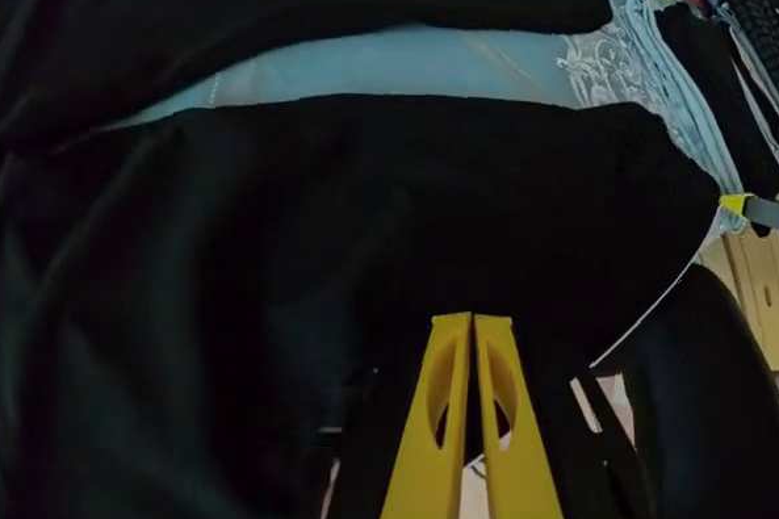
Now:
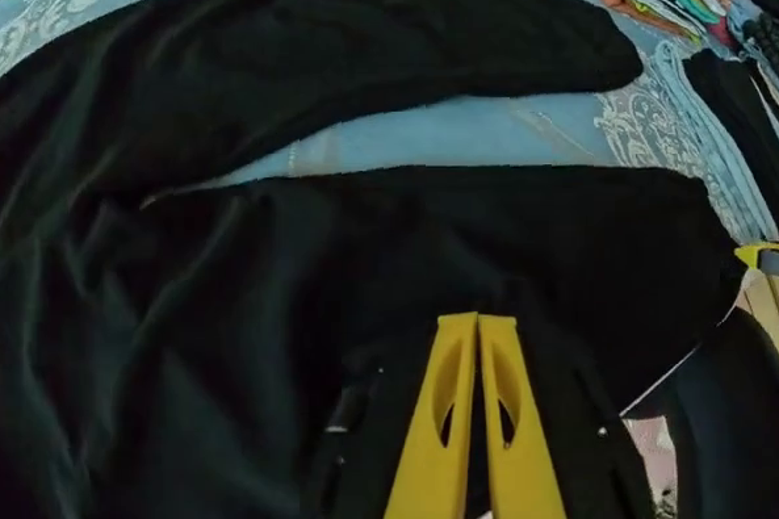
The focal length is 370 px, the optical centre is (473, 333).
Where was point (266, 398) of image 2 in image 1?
[175, 367]
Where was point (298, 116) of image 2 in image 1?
[225, 43]
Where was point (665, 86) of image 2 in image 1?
[634, 36]
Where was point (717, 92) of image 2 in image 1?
[690, 47]
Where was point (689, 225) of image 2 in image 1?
[654, 177]
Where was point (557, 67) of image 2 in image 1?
[520, 4]
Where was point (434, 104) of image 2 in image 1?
[380, 32]
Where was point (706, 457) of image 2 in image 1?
[667, 420]
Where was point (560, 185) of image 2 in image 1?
[518, 124]
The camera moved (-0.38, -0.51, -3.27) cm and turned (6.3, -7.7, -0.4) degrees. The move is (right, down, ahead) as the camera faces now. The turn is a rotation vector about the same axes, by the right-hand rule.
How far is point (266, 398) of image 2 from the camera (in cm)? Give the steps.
Match in image 1: (175, 367)
Lens distortion: too large to triangulate
Depth by eye: about 18.9 cm
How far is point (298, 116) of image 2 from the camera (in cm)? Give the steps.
Match in image 1: (225, 43)
Lens distortion: too large to triangulate
Depth by eye: about 23.5 cm
